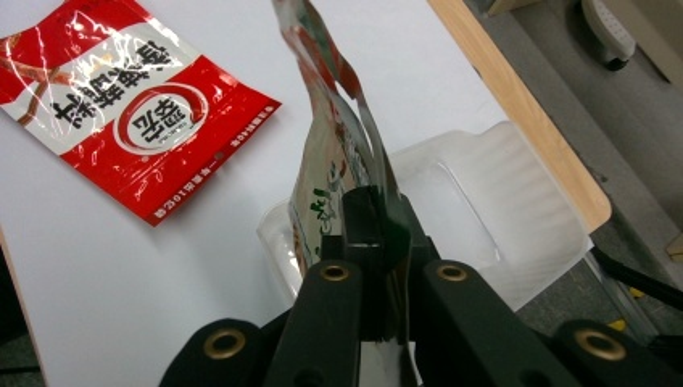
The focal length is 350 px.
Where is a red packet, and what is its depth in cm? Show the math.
Pixel: (121, 99)
Edges: (33, 28), (219, 167)
Apparent size = sqrt((219 - 33)^2 + (167 - 28)^2) = 232 px
Physical size ≈ 19.0 cm
Depth = focal length * physical size / apparent size = 350 * 19.0 / 232 = 28.7 cm
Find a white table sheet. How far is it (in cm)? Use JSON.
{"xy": [126, 282], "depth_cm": 25.8}
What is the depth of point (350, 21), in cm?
41.4
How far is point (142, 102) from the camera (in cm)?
30.8
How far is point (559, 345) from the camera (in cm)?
5.6
